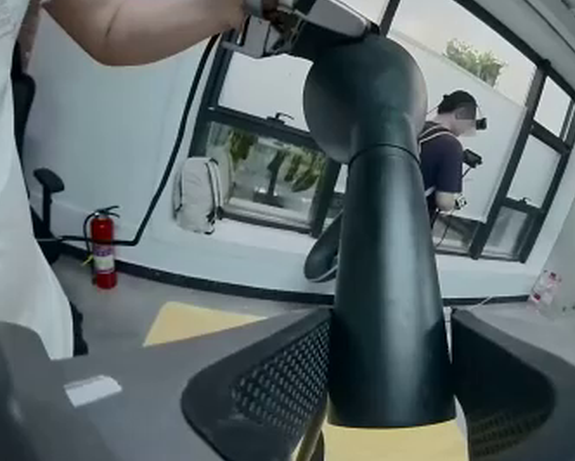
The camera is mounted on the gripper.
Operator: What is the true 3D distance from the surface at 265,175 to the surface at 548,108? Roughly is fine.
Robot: 2.8 m
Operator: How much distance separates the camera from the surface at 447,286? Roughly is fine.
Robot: 2.0 m
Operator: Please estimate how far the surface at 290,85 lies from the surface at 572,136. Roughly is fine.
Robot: 3.0 m
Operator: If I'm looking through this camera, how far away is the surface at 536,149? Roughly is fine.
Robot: 1.7 m
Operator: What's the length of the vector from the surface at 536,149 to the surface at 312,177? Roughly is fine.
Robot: 2.3 m
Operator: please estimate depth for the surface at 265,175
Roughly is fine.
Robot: 1.9 m
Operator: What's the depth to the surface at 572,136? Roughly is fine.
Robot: 1.6 m
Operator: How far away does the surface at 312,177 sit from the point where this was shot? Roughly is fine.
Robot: 1.9 m
